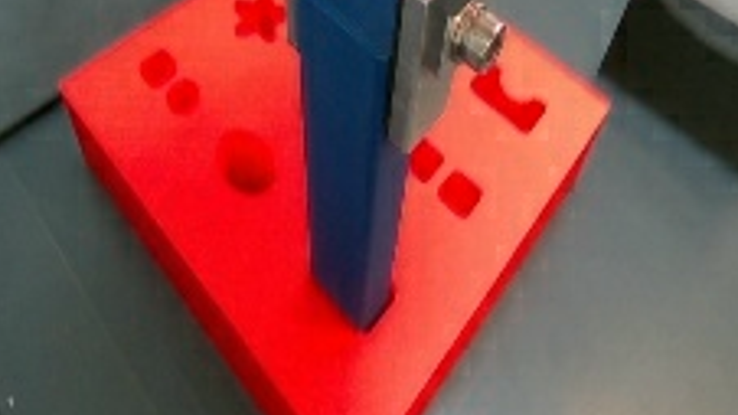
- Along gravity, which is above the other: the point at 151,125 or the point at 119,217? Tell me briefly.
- It's the point at 151,125.
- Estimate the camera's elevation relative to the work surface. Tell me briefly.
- The camera is at 0.252m.
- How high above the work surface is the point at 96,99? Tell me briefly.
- Its height is 0.049m.
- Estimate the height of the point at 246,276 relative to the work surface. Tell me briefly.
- It's 0.048m up.
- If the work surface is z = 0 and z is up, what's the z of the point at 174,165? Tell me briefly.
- Its height is 0.049m.
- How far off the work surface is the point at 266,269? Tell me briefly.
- It's 0.048m up.
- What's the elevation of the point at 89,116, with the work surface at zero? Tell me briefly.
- Its height is 0.049m.
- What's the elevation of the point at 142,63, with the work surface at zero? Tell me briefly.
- It's 0.050m up.
